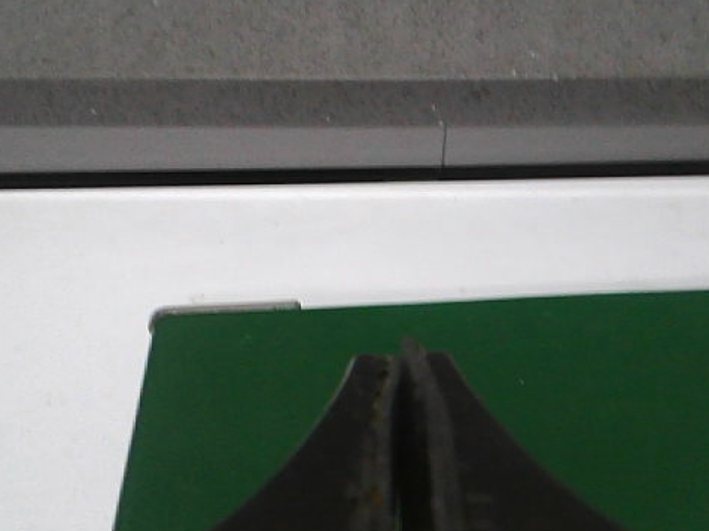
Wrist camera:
### Which has the lower depth value, the spot at pixel (474, 499) or the spot at pixel (35, 104)?
the spot at pixel (474, 499)

### How far is the spot at pixel (474, 499) to the spot at pixel (434, 11)? A rough figure will do. Spell it out.
forty-seven centimetres

### Please tell me whether the spot at pixel (434, 11) or the spot at pixel (198, 493) is farther from the camera.
the spot at pixel (434, 11)

### Give the depth of the spot at pixel (514, 527) relative to the camera. A rough figure will do. Spell it out.
seven centimetres

### Give the depth of the spot at pixel (82, 255) relative to the camera. A rough figure will do. Spell it out.
fifty-three centimetres

### Tell me the distance from the viewpoint to the spot at pixel (309, 418). A rough figure will do. Spell it out.
thirty-five centimetres

